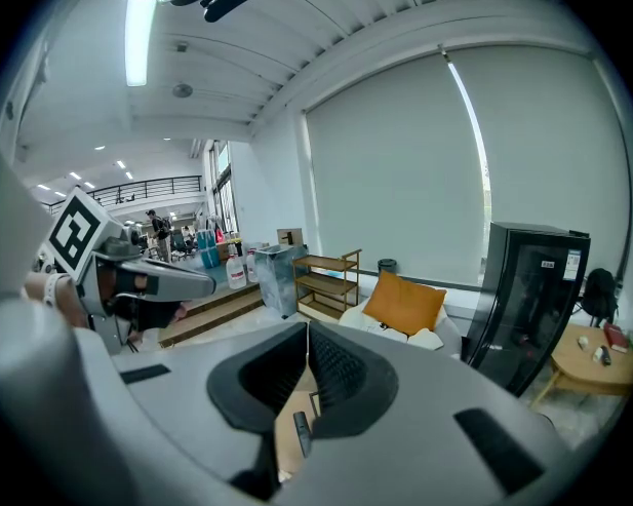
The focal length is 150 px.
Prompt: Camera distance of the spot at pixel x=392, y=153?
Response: 1.16 m

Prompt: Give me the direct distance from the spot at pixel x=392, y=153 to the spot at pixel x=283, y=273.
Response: 1.60 m

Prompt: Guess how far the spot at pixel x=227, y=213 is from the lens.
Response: 4.76 m

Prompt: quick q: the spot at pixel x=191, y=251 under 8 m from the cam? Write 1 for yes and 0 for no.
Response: 1

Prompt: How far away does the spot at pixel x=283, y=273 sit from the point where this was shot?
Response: 1.65 m

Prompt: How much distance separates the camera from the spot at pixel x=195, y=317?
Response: 1.59 m

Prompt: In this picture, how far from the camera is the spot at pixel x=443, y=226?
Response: 1.06 m

